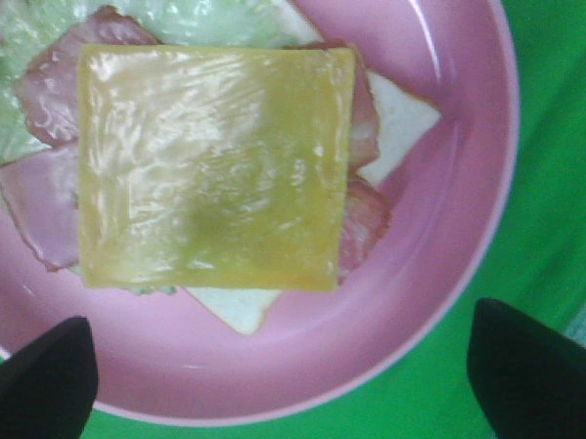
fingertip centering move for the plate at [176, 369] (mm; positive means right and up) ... -38, -57
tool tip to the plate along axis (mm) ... 64
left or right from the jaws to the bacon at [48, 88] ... left
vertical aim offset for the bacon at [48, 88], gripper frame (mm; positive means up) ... 54
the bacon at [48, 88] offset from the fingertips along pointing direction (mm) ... 65
